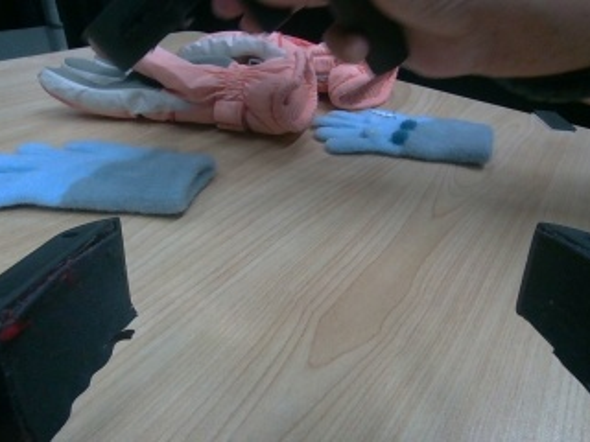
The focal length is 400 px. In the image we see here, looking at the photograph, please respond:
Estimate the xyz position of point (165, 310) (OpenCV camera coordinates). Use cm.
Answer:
(-5.4, 3.7, 16.4)

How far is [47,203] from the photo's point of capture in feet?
0.690

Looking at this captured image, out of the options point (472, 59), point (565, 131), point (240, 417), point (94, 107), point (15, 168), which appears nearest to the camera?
point (240, 417)

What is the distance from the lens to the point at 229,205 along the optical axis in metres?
0.230

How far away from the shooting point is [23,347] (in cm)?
6.0

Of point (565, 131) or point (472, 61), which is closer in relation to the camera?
point (472, 61)

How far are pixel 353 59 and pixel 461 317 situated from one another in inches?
5.38

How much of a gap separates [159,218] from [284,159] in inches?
4.06

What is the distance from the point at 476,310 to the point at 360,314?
5.3 centimetres

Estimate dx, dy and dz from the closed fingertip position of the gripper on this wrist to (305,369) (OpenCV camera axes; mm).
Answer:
(-3, 47, 33)

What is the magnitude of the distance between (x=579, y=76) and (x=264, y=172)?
0.584 feet

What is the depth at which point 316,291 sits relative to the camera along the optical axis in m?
0.179

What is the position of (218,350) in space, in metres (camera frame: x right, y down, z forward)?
(-0.029, 0.049, 0.150)

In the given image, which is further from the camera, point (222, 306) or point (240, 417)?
point (222, 306)

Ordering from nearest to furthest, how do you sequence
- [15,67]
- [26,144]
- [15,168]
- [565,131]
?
[15,168]
[26,144]
[565,131]
[15,67]

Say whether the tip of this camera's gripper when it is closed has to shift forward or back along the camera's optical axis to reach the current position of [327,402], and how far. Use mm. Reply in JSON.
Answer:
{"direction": "forward", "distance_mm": 23}

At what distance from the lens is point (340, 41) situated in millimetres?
203

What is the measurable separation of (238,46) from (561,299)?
348mm

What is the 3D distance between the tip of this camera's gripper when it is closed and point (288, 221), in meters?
0.108

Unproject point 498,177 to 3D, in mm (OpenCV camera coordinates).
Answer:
(142, -30, 283)

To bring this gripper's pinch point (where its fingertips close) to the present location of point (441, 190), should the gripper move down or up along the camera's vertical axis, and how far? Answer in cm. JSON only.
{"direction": "up", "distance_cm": 2.7}

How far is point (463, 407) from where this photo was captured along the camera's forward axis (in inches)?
5.48

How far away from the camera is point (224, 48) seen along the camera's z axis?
36.2 cm

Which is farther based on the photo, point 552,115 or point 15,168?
point 552,115

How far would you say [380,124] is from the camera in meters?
0.323

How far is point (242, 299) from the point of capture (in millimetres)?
172
